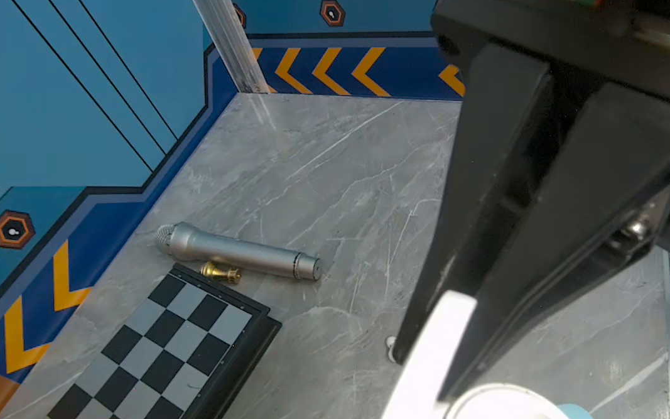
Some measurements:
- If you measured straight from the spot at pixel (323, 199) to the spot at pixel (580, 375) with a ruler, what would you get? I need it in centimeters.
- About 38.7 centimeters.
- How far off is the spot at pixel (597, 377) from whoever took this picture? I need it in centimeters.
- About 36.4 centimeters.
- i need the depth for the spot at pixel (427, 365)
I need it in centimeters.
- About 8.9 centimeters.
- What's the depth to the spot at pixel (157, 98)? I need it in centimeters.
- About 74.3 centimeters.
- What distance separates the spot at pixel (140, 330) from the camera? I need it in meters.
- About 0.511 meters.
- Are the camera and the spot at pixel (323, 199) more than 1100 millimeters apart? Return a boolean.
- False
